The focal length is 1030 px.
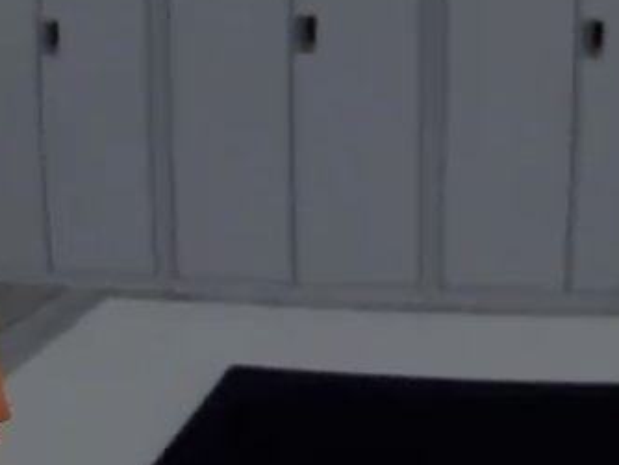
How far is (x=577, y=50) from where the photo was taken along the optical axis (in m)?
3.453

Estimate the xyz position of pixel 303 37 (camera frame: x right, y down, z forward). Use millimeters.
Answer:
(-27, -695, 3624)

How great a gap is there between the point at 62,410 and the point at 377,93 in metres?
2.877

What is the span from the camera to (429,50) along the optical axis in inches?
139.75

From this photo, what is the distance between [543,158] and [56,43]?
189.9 centimetres

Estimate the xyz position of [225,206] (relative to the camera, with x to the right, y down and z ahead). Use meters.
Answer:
(-0.318, -0.096, 3.847)

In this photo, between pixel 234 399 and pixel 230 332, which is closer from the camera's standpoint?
pixel 234 399

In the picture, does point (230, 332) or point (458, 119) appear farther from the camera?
point (458, 119)

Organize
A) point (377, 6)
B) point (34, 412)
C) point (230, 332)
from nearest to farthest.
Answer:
point (34, 412), point (230, 332), point (377, 6)

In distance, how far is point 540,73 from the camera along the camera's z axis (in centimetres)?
350.0

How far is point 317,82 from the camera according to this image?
3661 mm

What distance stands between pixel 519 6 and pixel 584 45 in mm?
267

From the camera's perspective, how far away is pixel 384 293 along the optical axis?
381.5 centimetres

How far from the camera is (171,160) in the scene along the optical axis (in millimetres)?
3827

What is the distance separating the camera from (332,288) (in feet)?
12.633

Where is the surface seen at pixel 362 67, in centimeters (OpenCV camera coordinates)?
(18.6, -58.7, 361.9)

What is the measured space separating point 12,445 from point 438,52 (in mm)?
2956

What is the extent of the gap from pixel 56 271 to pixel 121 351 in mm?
3153

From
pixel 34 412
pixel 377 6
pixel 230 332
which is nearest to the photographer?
pixel 34 412

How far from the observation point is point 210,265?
12.860ft

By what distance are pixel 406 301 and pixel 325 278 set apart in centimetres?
31.7

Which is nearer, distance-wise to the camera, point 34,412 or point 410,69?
point 34,412

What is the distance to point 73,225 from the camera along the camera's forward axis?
4.003 meters
